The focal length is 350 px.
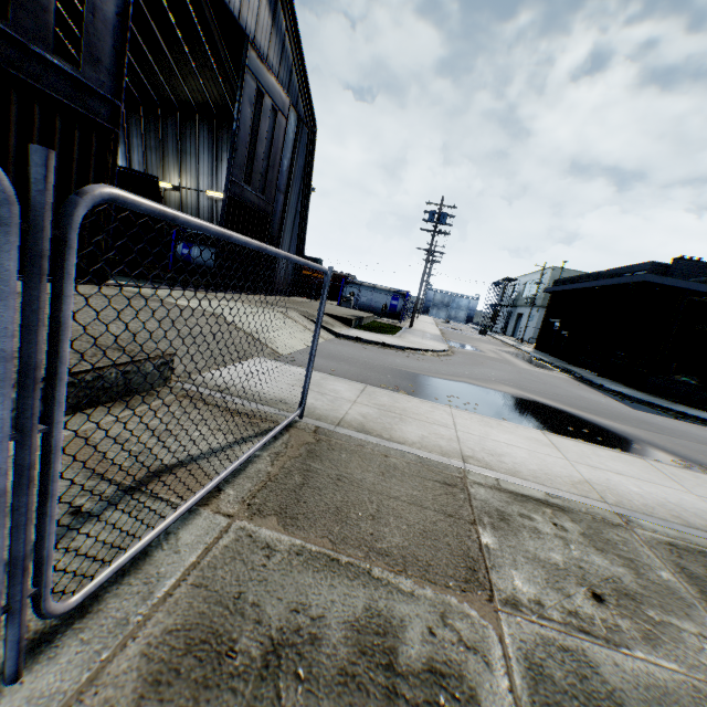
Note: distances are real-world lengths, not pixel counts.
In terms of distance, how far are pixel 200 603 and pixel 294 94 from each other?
2368 cm

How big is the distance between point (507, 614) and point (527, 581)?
49cm

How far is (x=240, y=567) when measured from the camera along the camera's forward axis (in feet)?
7.91

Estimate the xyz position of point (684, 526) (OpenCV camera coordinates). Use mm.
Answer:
(4150, 2168, 4434)

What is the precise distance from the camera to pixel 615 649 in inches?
95.1

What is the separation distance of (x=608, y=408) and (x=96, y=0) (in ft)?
63.3

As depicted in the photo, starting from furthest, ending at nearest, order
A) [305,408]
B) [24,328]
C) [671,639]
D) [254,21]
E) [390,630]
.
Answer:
[254,21], [305,408], [671,639], [390,630], [24,328]

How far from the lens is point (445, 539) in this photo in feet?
10.4

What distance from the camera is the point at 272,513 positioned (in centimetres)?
302

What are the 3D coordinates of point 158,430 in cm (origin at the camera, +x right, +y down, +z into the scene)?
(-219, 86, 397)

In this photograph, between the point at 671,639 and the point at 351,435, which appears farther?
the point at 351,435

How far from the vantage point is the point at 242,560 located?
247cm

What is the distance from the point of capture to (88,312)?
6742 mm

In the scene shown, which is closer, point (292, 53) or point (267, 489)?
point (267, 489)

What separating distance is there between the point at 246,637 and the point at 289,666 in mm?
284

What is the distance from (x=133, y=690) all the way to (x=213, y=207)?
28.8 metres

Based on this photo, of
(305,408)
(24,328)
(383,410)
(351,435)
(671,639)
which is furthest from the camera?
(383,410)

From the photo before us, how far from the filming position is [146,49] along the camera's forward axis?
2089 cm

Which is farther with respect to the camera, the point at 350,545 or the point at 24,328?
the point at 350,545

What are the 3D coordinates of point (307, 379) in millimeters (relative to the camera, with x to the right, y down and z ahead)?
(-645, 365, 4973)

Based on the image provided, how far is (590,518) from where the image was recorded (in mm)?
4117

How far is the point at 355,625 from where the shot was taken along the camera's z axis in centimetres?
217

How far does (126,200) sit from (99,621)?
2.15 metres
